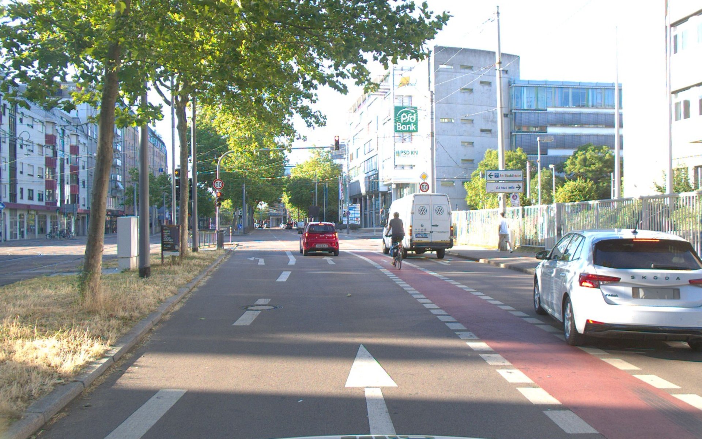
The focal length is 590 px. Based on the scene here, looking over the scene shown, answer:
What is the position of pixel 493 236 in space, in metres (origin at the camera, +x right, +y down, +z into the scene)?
(7.43, 1.07, 32.07)

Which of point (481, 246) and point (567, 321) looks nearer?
point (567, 321)

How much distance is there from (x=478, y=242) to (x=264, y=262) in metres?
16.0

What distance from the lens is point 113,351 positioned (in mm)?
6541

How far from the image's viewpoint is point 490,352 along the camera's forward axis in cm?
699

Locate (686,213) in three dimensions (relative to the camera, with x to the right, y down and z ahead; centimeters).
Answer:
(871, -7, 1561)

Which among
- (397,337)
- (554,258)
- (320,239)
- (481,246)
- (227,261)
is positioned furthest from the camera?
(481,246)

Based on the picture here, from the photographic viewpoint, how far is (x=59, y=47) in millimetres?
7953

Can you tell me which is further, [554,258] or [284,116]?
[284,116]

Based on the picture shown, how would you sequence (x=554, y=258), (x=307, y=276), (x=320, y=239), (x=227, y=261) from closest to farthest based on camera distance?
(x=554, y=258)
(x=307, y=276)
(x=227, y=261)
(x=320, y=239)

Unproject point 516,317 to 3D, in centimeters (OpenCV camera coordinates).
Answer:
(254, 155, 941)

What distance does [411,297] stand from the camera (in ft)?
38.5

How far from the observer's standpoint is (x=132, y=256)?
16585 millimetres

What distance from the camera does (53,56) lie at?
7.77m

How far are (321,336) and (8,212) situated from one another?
220 feet

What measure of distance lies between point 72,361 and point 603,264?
5865 mm

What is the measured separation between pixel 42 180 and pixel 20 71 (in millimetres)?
75303

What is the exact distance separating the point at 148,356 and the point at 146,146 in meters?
8.63

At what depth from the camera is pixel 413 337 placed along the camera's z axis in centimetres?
768

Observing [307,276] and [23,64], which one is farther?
[307,276]

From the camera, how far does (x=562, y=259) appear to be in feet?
29.5

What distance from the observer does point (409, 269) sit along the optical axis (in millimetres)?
18704

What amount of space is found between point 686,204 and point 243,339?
1305 centimetres
